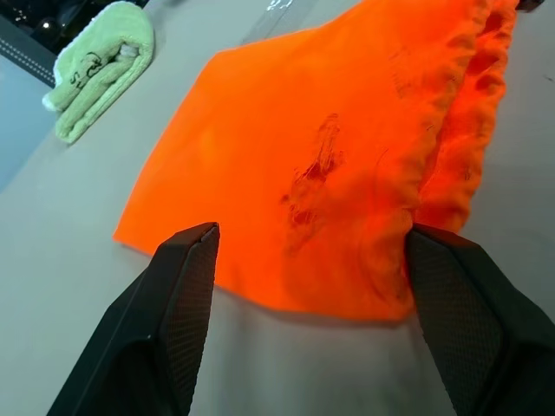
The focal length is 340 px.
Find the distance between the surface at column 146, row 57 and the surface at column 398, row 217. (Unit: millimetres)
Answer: 370
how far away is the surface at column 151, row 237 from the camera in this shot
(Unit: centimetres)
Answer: 18.9
